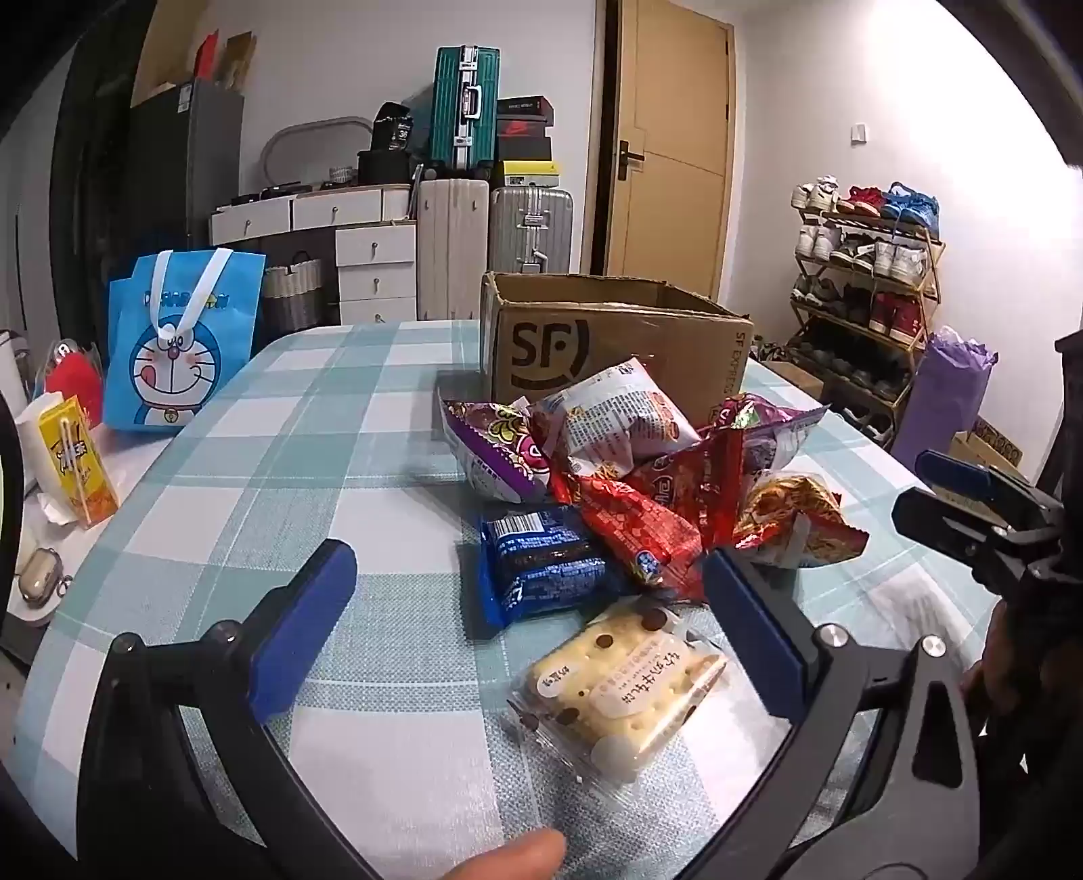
Going by the photo, to move the blue cartoon bag near (182, 319) to where the blue packet is, would you go right or left?
Answer:
right
Against the blue cartoon bag near (182, 319) as a reference, what is the depth of the blue packet relative to the camera? Answer farther or closer.
Answer:
closer
If the robot picked up the blue cartoon bag near (182, 319), which horizontal direction would it need to carry it to reach the cardboard box near (550, 331)?
Answer:
right
